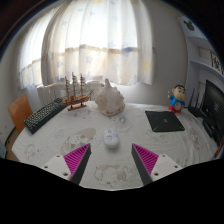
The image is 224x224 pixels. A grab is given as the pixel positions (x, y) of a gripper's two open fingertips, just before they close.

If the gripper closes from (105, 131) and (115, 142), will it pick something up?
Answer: No

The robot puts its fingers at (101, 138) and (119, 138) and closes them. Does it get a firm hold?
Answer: Yes

